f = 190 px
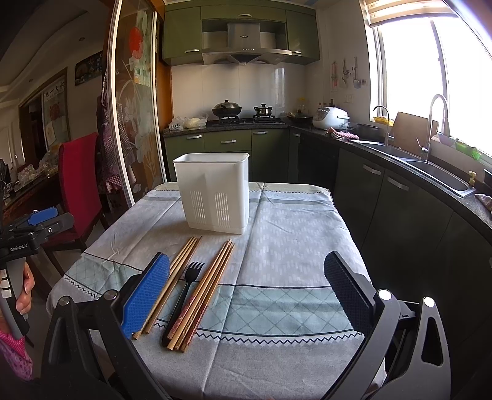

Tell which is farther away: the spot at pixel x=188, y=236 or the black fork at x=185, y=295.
the spot at pixel x=188, y=236
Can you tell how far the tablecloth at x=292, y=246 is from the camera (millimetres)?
356 mm
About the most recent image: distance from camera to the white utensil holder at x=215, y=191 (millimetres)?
353 mm
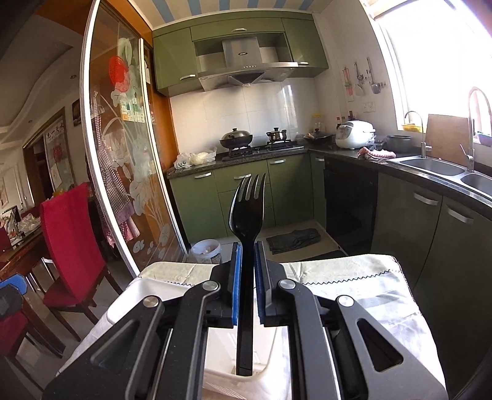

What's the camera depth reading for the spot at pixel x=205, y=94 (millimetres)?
1830 mm
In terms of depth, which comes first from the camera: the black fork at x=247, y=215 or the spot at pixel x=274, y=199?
the black fork at x=247, y=215
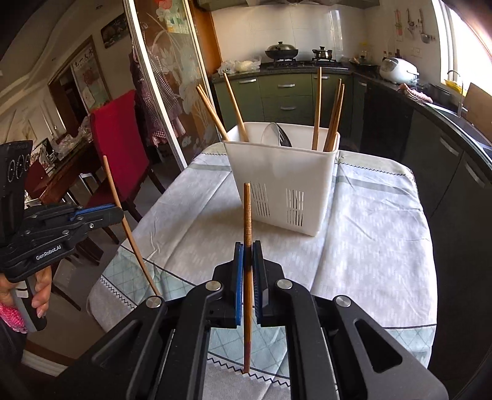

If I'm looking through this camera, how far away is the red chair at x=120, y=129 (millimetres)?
865 mm
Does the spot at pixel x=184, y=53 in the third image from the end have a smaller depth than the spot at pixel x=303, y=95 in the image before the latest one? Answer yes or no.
yes
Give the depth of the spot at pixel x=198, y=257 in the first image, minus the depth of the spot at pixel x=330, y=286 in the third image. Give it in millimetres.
112 mm
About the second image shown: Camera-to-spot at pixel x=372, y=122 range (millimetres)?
1240 mm
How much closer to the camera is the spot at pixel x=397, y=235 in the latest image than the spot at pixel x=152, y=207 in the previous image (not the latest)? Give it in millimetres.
999 mm
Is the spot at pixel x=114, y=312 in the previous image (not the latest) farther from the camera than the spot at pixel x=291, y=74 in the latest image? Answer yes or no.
no
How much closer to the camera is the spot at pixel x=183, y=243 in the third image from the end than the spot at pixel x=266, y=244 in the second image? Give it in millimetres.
1340 mm
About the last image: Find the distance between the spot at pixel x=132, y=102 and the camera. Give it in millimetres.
915 mm
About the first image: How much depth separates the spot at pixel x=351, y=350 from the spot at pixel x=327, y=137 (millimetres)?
956 mm
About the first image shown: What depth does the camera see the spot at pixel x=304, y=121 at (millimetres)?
1847 mm
